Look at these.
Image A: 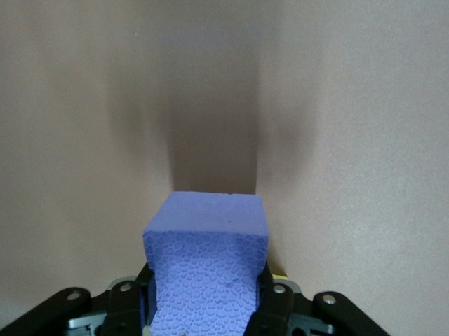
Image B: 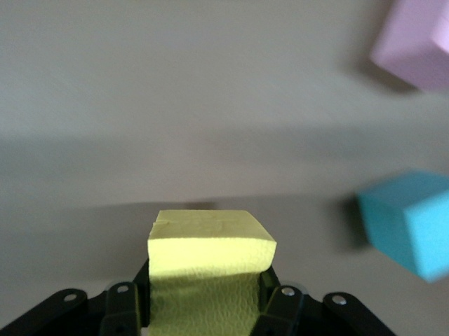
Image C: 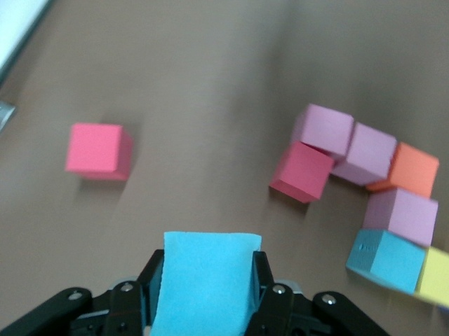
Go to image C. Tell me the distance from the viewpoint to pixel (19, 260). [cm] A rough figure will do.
36 cm.
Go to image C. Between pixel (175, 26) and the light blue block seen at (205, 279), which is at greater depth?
Pixel (175, 26).
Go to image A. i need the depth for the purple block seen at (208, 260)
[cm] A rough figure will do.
13 cm.
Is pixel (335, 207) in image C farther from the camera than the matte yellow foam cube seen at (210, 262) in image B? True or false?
True.
